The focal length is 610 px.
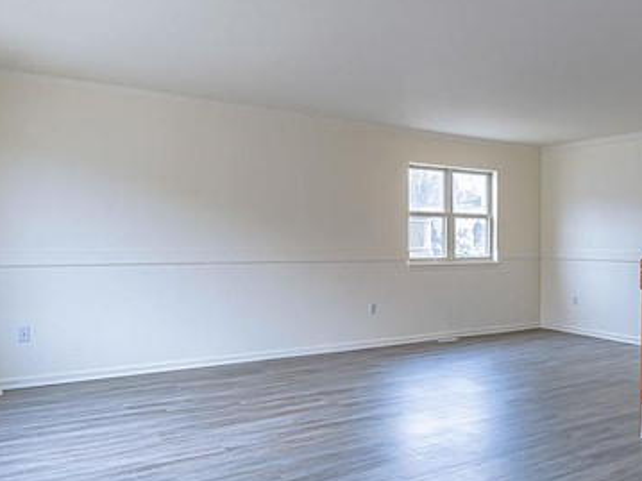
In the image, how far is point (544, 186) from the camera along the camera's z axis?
294 inches

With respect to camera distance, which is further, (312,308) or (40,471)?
(312,308)

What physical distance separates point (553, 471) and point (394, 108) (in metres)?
3.62

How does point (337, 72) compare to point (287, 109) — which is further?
point (287, 109)

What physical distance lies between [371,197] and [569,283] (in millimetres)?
2769

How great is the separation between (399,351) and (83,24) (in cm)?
397

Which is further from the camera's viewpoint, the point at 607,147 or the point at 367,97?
the point at 607,147

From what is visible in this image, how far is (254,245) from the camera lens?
5.71m

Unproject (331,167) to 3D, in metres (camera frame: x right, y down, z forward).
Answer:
(0.12, -0.72, 6.12)

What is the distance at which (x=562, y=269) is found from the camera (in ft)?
23.7

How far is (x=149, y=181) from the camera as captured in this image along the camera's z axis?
17.3ft

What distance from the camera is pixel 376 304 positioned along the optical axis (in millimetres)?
6374

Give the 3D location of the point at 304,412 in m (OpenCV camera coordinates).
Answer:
(-0.09, 1.11, 3.97)

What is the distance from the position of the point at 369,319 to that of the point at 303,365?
3.73 feet

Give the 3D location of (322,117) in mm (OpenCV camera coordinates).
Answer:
(35, -1194, 6013)

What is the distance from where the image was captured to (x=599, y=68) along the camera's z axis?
4.10 meters

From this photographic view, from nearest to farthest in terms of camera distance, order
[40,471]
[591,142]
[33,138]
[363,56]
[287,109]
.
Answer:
[40,471] < [363,56] < [33,138] < [287,109] < [591,142]

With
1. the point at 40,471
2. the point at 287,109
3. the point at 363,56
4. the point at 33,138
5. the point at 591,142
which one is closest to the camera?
the point at 40,471

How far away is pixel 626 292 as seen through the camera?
6375 mm

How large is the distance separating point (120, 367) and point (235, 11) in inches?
121

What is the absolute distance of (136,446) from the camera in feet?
11.2

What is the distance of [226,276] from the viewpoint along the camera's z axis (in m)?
5.57

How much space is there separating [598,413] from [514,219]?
12.9ft
